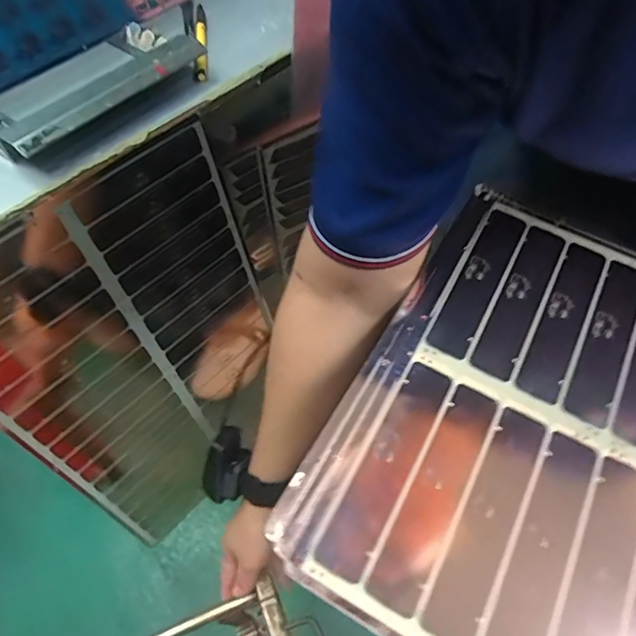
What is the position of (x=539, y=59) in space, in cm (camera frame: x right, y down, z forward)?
(10.0, -11.7, 22.6)

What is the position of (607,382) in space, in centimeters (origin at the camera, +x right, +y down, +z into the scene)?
(19.1, 4.2, 33.4)

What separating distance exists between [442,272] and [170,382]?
1.280 ft

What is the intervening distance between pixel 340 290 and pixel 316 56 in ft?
1.060

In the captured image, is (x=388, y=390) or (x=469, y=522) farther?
(x=469, y=522)

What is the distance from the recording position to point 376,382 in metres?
0.334

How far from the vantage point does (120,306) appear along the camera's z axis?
20.78 inches

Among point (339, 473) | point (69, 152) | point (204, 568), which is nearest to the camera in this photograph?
point (339, 473)

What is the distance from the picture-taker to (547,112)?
10.60 inches

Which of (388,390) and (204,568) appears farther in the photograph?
(204,568)

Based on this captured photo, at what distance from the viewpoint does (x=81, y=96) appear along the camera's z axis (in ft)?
1.424

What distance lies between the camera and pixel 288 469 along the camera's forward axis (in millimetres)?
442

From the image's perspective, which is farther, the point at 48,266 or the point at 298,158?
the point at 298,158

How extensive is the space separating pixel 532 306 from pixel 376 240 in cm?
13.1

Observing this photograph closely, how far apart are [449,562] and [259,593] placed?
0.251 meters

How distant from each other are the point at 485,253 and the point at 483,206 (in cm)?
4.6

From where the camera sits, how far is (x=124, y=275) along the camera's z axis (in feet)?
1.687

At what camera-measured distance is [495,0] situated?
8.03 inches

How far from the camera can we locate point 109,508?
0.659 m

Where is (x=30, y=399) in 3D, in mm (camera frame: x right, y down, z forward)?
(-273, 78, 503)

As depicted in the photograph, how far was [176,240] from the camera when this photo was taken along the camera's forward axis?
53.9cm

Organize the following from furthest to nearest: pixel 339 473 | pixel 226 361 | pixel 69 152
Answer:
pixel 226 361
pixel 69 152
pixel 339 473

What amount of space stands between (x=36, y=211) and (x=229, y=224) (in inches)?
8.04
